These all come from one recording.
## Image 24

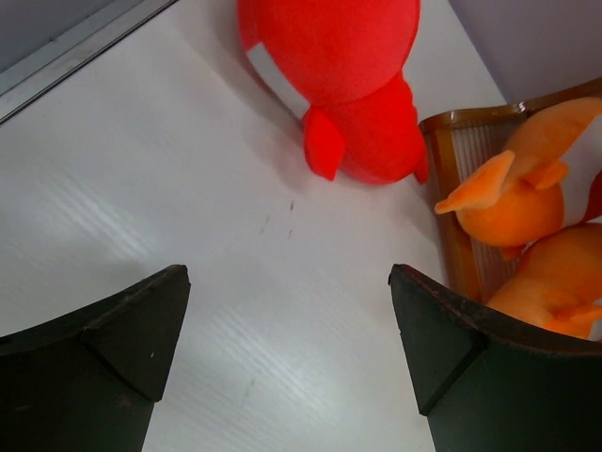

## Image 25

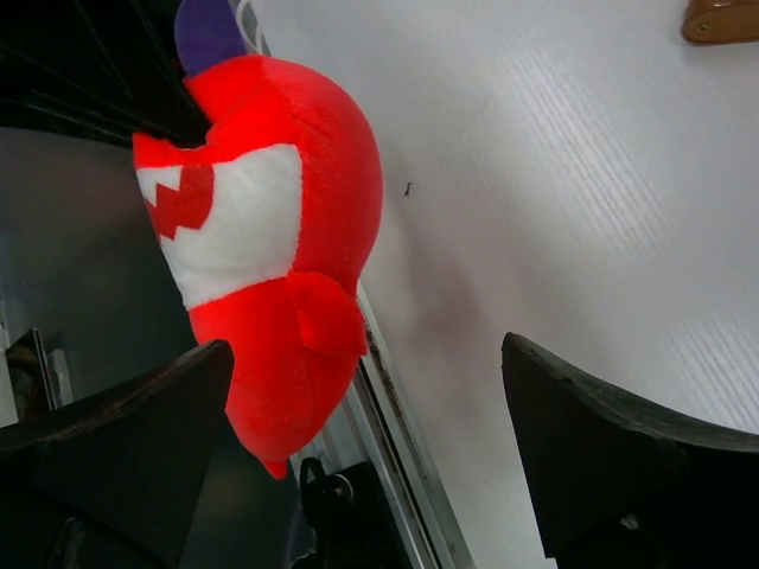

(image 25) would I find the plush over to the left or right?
left
